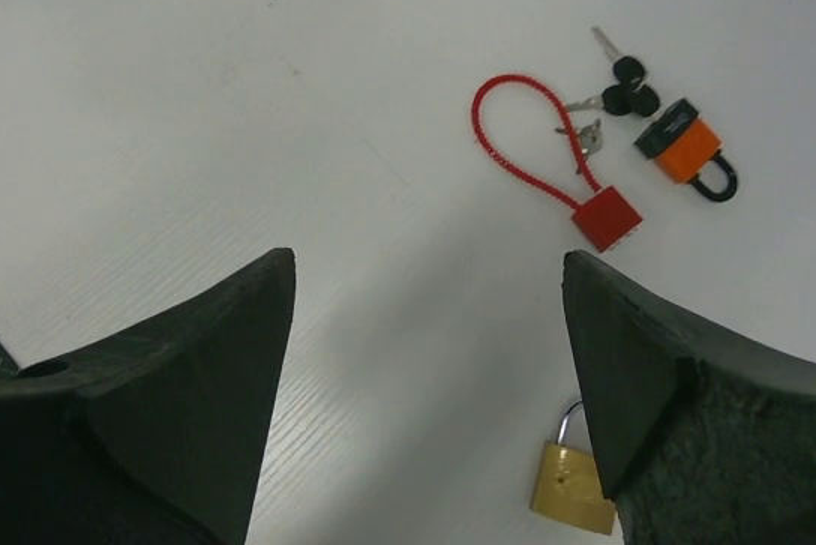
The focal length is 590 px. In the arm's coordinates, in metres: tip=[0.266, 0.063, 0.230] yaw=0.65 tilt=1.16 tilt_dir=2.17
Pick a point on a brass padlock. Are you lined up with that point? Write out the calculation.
Brass padlock: at (576, 478)
Going straight down, the gripper lands at: (392, 324)
Error right in the image ≈ 0.106 m
Error up in the image ≈ -0.087 m
Image right, in the arm's axes = (cos(yaw), sin(yaw)) = (cos(0.65), sin(0.65)) = (0.796, 0.605)
Image up, in the arm's axes = (-sin(yaw), cos(yaw)) = (-0.605, 0.796)
Move = error right * image right + error up * image up = 0.106 * (0.796, 0.605) + (-0.087) * (-0.605, 0.796) = (0.137, -0.005) m
Target = tip + move = (0.266, 0.063) + (0.137, -0.005) = (0.403, 0.058) m
Length of the move = sqrt(0.137^2 + (-0.005)^2) = 0.137 m
Lined up (within 0.02 m)? 0.137 >= 0.02, so no
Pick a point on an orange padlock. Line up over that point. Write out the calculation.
Orange padlock: at (683, 147)
Going straight down, the gripper lands at: (392, 324)
Error right in the image ≈ 0.189 m
Error up in the image ≈ 0.114 m
Image right, in the arm's axes = (cos(yaw), sin(yaw)) = (cos(0.65), sin(0.65)) = (0.796, 0.605)
Image up, in the arm's axes = (-sin(yaw), cos(yaw)) = (-0.605, 0.796)
Move = error right * image right + error up * image up = 0.189 * (0.796, 0.605) + 0.114 * (-0.605, 0.796) = (0.081, 0.205) m
Target = tip + move = (0.266, 0.063) + (0.081, 0.205) = (0.347, 0.268) m
Length of the move = sqrt(0.081^2 + 0.205^2) = 0.220 m
Already lined up (within 0.02 m)? 0.220 >= 0.02, so no
